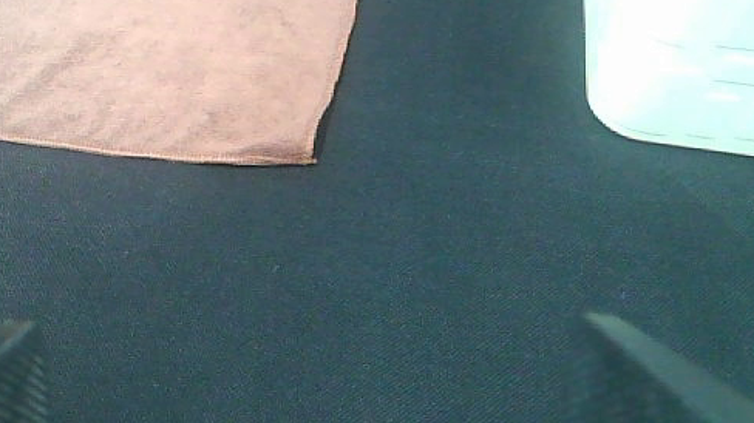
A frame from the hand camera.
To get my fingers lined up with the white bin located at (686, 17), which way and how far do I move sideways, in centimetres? Right: 19.7 centimetres
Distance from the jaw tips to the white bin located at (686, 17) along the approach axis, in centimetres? Approx. 28.3 centimetres
